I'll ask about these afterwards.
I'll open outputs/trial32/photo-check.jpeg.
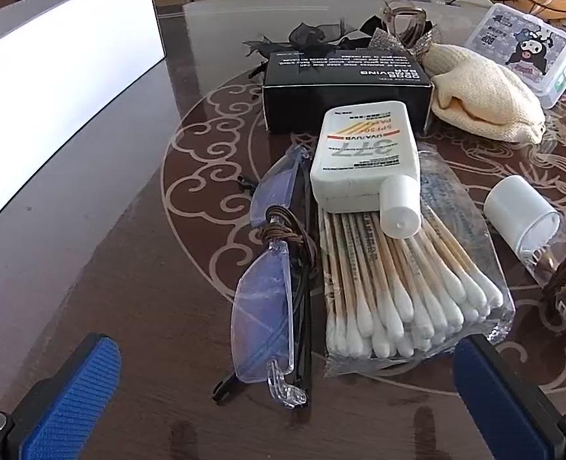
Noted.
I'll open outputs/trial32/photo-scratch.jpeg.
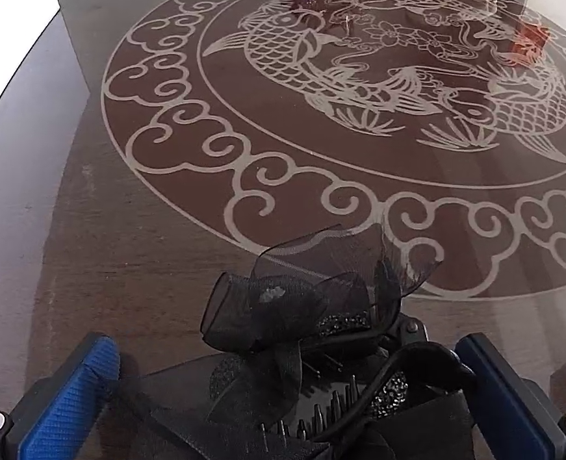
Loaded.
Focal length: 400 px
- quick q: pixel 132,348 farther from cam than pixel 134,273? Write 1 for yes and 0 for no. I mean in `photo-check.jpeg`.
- 0
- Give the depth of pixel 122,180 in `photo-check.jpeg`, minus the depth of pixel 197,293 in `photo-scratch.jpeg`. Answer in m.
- 0.104 metres
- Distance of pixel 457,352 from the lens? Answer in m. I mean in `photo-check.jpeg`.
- 0.103 metres
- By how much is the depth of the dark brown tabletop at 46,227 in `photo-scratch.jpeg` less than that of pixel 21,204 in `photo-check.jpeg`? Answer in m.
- 0.084 metres
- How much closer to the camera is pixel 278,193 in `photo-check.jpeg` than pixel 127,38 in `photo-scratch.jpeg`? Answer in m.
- 0.055 metres
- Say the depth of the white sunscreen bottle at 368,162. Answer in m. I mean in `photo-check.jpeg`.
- 0.176 metres
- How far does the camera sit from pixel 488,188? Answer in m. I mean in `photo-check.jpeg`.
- 0.200 metres
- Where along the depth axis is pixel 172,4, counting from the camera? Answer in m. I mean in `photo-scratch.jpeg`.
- 0.256 metres
